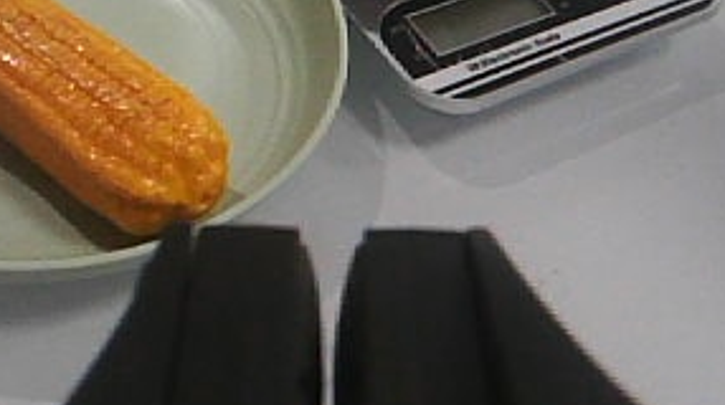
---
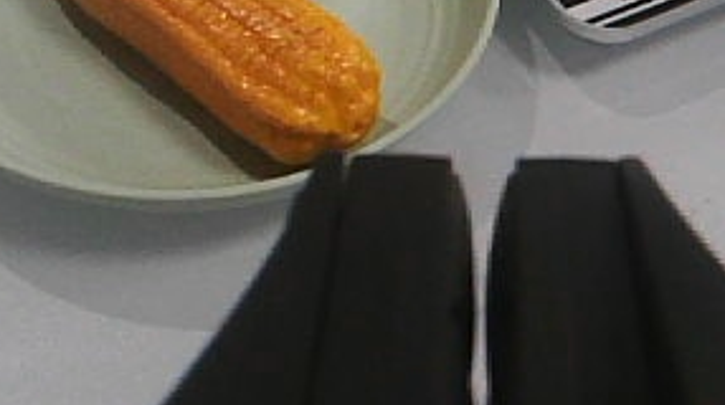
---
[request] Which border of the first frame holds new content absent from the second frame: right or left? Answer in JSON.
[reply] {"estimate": "right"}
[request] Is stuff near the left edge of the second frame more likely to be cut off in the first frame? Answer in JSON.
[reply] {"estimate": "yes"}
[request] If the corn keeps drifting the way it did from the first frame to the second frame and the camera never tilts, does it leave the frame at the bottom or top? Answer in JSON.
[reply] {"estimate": "top"}
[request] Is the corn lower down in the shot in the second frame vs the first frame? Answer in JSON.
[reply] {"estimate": "no"}
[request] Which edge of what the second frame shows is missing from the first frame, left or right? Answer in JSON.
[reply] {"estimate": "left"}
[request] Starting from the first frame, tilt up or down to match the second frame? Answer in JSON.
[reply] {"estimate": "down"}
